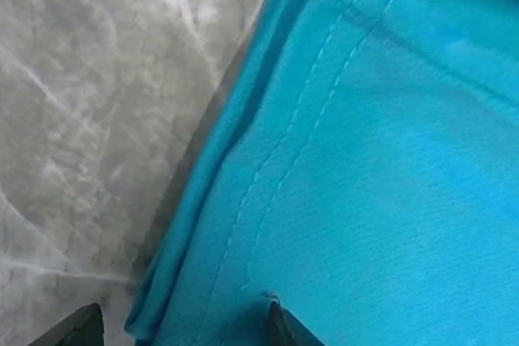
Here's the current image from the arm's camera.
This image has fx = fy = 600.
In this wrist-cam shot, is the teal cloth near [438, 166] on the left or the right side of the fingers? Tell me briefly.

Right, that's it.

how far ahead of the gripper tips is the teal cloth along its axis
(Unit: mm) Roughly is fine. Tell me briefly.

About 22 millimetres along the axis.

